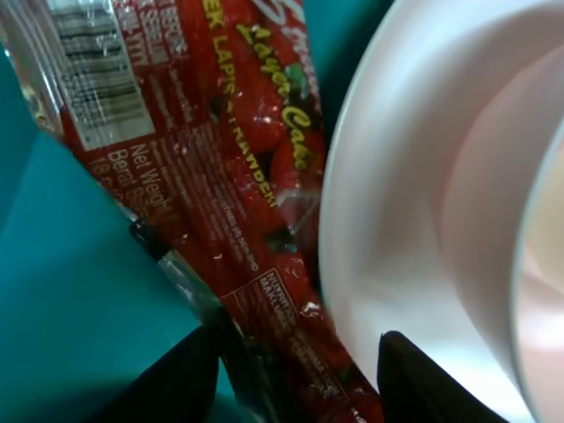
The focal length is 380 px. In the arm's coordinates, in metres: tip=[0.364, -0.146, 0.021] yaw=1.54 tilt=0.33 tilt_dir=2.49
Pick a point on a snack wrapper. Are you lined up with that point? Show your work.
Snack wrapper: at (257, 223)
Going straight down, the gripper lands at: (296, 347)
Offset right in the picture ≈ -0.009 m
Offset up in the picture ≈ 0.032 m
Picture right, in the arm's axes = (cos(yaw), sin(yaw)) = (cos(1.54), sin(1.54)) = (0.031, 1.000)
Picture up, in the arm's axes = (-sin(yaw), cos(yaw)) = (-1.000, 0.031)
Move = offset right * picture right + offset up * picture up = -0.009 * (0.031, 1.000) + 0.032 * (-1.000, 0.031) = (-0.032, -0.008) m
Goal = tip + move = (0.364, -0.146) + (-0.032, -0.008) = (0.332, -0.154) m
Length of the move = sqrt((-0.032)^2 + (-0.008)^2) = 0.033 m
Lined up (within 0.02 m)? 0.033 >= 0.02, so no
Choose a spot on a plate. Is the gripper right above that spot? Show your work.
Plate: at (394, 270)
Going straight down, the gripper lands at: (296, 347)
Offset right in the picture ≈ 0.032 m
Offset up in the picture ≈ 0.013 m
Picture right, in the arm's axes = (cos(yaw), sin(yaw)) = (cos(1.54), sin(1.54)) = (0.031, 1.000)
Picture up, in the arm's axes = (-sin(yaw), cos(yaw)) = (-1.000, 0.031)
Move = offset right * picture right + offset up * picture up = 0.032 * (0.031, 1.000) + 0.013 * (-1.000, 0.031) = (-0.012, 0.032) m
Goal = tip + move = (0.364, -0.146) + (-0.012, 0.032) = (0.352, -0.114) m
Length of the move = sqrt((-0.012)^2 + 0.032^2) = 0.034 m
Lined up (within 0.02 m)? 0.034 >= 0.02, so no
